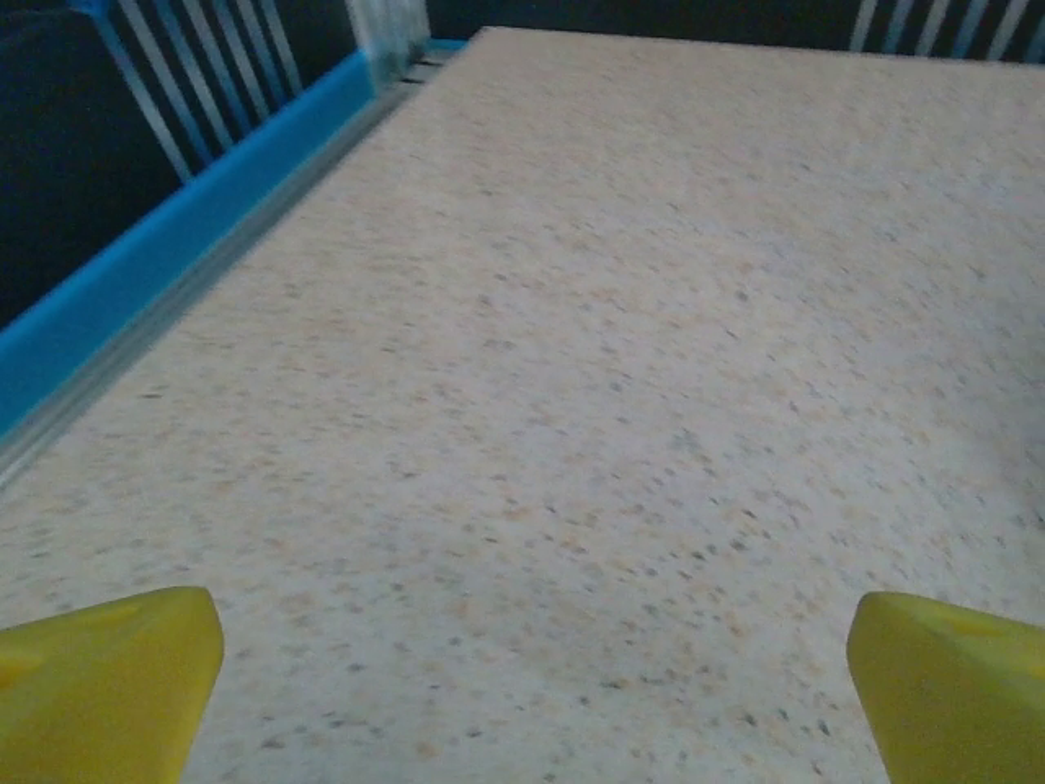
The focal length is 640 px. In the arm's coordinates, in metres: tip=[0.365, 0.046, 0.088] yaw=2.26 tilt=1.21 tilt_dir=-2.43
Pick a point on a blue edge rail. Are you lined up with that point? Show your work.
Blue edge rail: at (164, 270)
Where the gripper would land if lowered straight down: (547, 758)
Error right in the image ≈ -0.217 m
Error up in the image ≈ 0.253 m
Image right, in the arm's axes = (cos(yaw), sin(yaw)) = (cos(2.26), sin(2.26)) = (-0.636, 0.772)
Image up, in the arm's axes = (-sin(yaw), cos(yaw)) = (-0.772, -0.636)
Move = error right * image right + error up * image up = -0.217 * (-0.636, 0.772) + 0.253 * (-0.772, -0.636) = (-0.057, -0.328) m
New position = tip + move = (0.365, 0.046) + (-0.057, -0.328) = (0.308, -0.282) m
Distance to move = sqrt((-0.057)^2 + (-0.328)^2) = 0.333 m
Lined up (within 0.02 m)? 0.333 >= 0.02, so no
